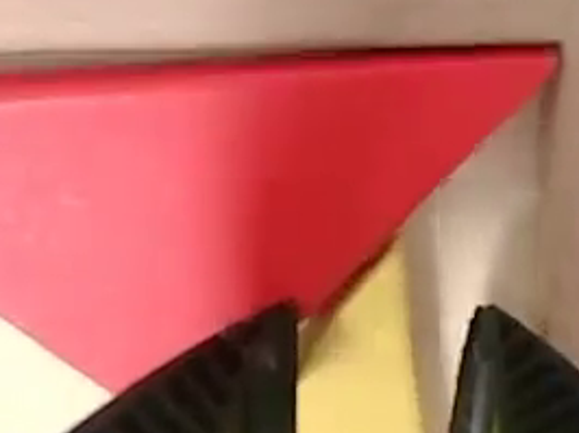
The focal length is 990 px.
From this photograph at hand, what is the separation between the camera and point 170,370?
11.1 cm

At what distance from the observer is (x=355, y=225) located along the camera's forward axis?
0.392 ft

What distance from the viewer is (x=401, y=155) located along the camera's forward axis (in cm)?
11.5

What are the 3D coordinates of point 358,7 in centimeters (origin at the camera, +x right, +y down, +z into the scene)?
(0.8, -2.3, 10.7)

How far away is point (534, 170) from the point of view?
122 mm

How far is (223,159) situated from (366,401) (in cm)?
3.6

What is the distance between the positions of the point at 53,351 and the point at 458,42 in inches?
2.46

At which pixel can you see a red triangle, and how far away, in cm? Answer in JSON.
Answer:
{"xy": [140, 170], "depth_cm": 11.6}

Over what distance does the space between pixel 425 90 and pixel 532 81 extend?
0.012 m

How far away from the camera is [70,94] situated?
0.371 ft

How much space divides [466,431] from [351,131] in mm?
37

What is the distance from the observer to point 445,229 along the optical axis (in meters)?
0.127

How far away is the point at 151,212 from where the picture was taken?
119 mm

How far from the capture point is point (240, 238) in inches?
4.70

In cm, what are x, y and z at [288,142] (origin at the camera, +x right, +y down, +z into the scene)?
(0.0, -0.9, 11.4)
